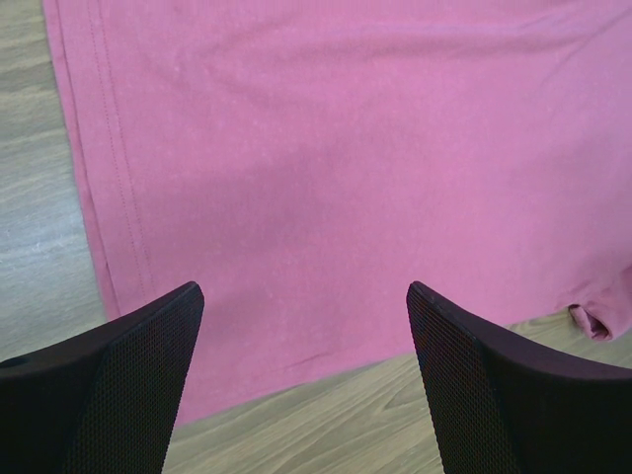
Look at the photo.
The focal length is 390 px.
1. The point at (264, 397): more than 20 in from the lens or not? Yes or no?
no
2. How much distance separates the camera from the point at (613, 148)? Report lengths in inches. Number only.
14.3
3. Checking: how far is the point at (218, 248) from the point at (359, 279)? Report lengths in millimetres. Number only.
103
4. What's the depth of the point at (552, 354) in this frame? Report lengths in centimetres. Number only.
7.9
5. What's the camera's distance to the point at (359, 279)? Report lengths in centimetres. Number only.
28.3
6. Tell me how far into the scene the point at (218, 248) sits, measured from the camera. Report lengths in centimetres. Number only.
24.7
